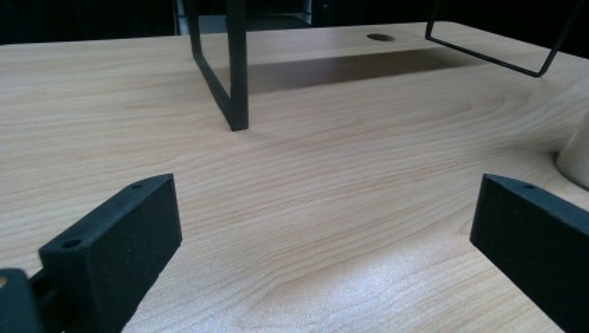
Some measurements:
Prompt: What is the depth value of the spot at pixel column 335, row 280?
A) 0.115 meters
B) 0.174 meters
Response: B) 0.174 meters

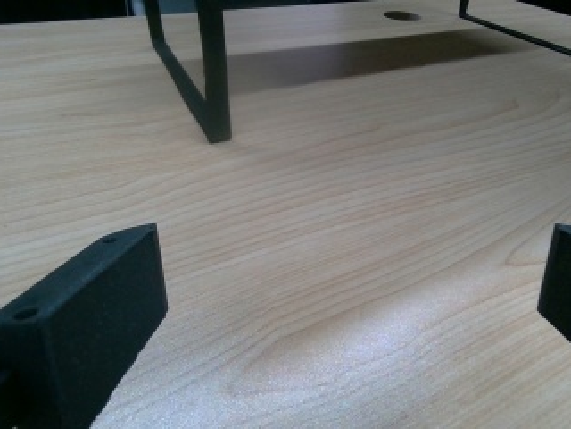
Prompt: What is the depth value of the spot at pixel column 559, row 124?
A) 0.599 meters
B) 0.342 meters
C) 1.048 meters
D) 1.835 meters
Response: B) 0.342 meters

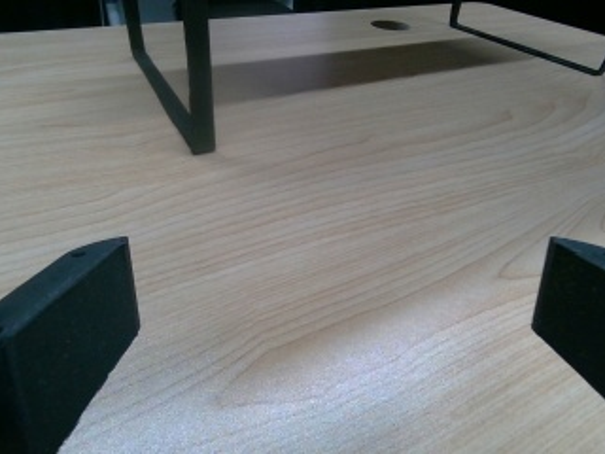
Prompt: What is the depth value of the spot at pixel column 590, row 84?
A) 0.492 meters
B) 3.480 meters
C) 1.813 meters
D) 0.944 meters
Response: A) 0.492 meters

